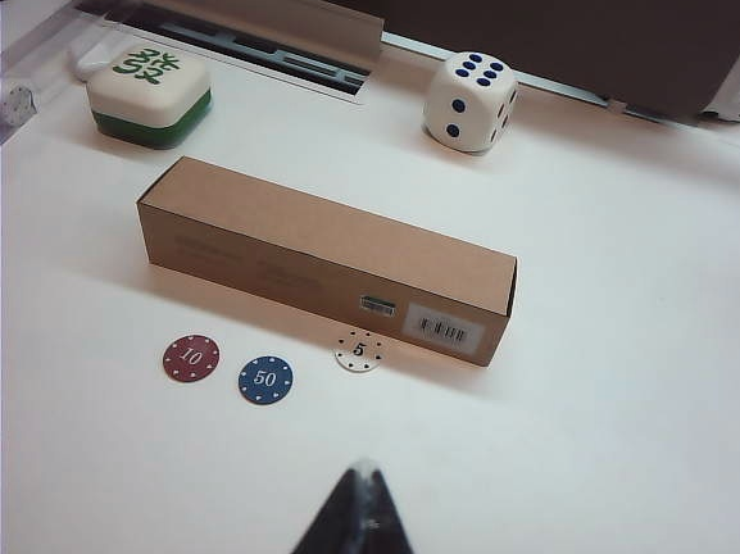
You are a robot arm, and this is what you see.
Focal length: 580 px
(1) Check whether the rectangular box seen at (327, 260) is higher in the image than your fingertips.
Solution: Yes.
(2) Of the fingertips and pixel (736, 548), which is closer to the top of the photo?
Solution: The fingertips are closer to the top edge than pixel (736, 548).
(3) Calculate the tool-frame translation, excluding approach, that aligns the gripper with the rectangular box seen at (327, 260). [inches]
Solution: It's 2.5 inches to the left and 6.1 inches down.
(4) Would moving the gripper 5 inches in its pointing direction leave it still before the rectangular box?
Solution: yes
